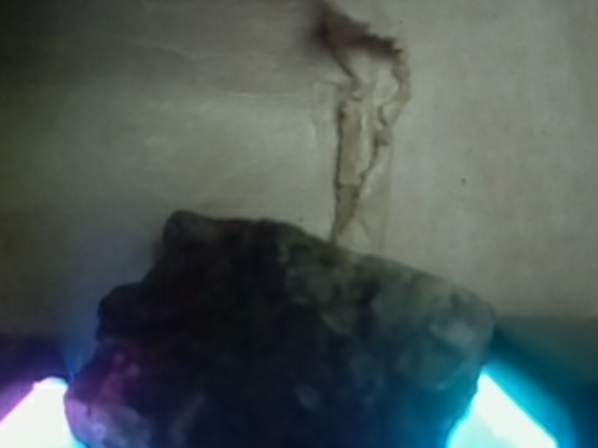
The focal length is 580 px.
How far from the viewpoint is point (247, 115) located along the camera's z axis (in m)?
0.068

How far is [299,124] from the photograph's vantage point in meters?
0.069

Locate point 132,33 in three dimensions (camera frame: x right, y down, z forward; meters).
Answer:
(-0.019, -0.022, 0.063)

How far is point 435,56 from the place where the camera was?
75 millimetres

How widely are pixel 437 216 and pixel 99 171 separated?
1.67 inches

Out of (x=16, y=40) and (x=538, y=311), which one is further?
(x=538, y=311)

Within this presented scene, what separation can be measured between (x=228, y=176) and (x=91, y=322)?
0.023m

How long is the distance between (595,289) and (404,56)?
42 mm

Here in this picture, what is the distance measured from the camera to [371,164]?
73mm

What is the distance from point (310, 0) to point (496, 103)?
0.094 ft

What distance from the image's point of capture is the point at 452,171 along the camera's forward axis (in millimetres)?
76

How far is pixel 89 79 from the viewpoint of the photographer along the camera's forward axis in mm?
62

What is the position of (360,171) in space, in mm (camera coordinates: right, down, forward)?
(8, -7, 72)

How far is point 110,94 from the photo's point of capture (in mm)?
63

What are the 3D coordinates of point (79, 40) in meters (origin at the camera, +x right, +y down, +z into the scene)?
(-0.025, -0.021, 0.062)

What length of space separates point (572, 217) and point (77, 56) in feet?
0.223

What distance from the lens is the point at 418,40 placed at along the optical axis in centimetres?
7.4

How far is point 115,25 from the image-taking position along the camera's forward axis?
62mm
